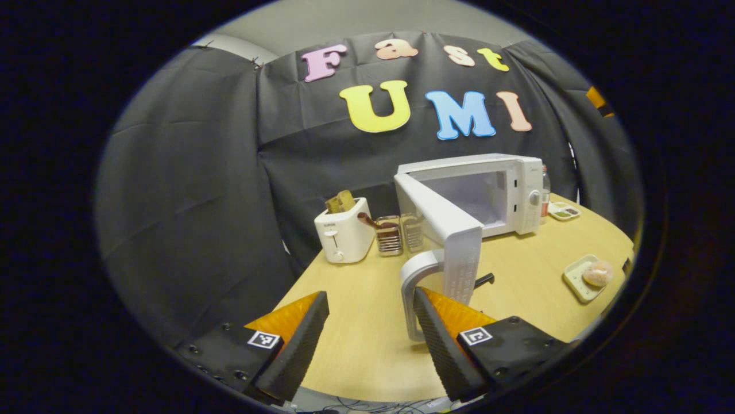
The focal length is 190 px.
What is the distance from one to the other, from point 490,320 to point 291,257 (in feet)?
3.690

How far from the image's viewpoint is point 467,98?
71.9 centimetres

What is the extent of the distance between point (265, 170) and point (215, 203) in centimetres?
34.7

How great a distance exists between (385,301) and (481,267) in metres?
0.264

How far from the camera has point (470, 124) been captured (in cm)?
76.1

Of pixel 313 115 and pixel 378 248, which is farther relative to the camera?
pixel 313 115

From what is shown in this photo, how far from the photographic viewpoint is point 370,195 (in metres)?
0.885

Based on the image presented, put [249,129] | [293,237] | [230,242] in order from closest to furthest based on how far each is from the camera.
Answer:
[230,242]
[249,129]
[293,237]

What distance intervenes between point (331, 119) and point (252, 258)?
86.4cm

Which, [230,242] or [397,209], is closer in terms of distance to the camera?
[230,242]

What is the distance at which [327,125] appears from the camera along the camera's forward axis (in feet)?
2.665

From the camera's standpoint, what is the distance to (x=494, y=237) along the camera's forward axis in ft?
1.624

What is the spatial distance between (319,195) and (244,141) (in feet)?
1.722

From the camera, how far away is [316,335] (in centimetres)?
9.6

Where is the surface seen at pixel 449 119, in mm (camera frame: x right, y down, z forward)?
(428, -530, 773)

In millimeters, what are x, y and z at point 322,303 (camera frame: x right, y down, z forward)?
(-35, 83, 125)

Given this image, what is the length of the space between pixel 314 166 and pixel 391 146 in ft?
1.285

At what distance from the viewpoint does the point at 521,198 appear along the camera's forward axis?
1.272 ft

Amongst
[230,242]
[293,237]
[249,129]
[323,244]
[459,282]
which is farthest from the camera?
[293,237]

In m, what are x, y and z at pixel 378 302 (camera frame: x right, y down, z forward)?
(0.027, 0.245, 0.381)

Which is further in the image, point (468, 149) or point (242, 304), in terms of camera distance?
point (468, 149)

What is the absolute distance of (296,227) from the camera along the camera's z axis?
0.974 m

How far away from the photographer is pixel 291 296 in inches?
17.01
